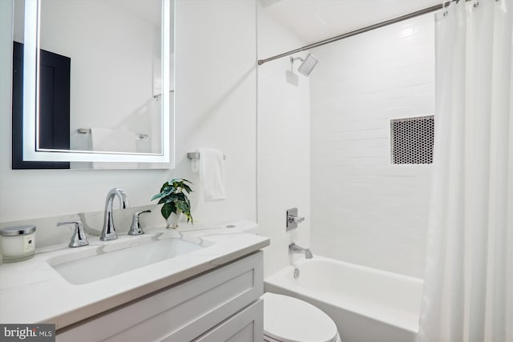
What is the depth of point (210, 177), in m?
1.342
